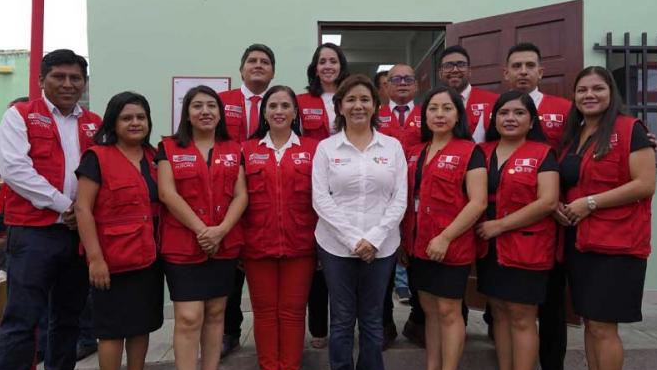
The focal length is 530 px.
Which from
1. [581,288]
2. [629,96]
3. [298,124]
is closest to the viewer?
[581,288]

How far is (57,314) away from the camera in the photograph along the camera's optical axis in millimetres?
3138

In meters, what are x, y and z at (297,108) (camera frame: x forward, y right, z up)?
(3.22, -0.19, 0.46)

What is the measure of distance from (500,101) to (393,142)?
619 millimetres

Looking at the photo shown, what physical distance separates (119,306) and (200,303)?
40 centimetres

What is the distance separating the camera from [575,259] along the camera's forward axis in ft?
8.95

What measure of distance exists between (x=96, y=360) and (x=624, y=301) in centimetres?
335

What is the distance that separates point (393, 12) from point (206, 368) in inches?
142

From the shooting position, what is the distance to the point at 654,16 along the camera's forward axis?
5.07m

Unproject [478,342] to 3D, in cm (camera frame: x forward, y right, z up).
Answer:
(374, 106, -112)

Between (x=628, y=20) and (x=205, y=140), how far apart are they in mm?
4336

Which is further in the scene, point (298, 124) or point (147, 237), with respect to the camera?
point (298, 124)

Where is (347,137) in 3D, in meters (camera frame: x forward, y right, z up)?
(3.00, 0.11, 0.27)

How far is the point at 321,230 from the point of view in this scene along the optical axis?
2934 mm

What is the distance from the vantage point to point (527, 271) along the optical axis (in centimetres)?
276

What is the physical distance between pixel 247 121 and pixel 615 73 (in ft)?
12.2

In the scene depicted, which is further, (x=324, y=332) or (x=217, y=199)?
(x=324, y=332)

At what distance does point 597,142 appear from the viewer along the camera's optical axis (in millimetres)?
2681

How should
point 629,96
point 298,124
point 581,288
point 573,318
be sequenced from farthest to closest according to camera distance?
point 629,96 > point 573,318 > point 298,124 > point 581,288

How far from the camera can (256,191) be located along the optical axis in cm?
296

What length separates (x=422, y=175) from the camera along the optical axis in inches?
117

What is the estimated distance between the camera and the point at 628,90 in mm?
4945

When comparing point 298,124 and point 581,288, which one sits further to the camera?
point 298,124
